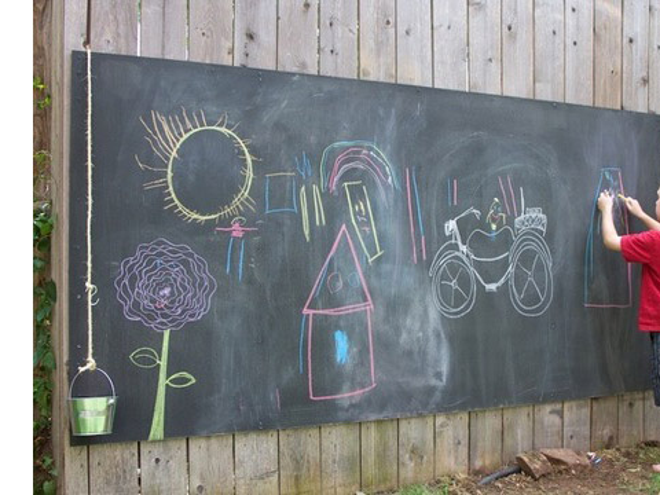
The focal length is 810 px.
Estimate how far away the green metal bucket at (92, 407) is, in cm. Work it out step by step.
Endpoints: (95, 367), (95, 436)
True size ≈ 26.5 cm
Apparent size = 436 − 367 = 69 px
Depth = focal length × true size ÷ apparent size = 810 × 26.5 ÷ 69 = 311.1 cm
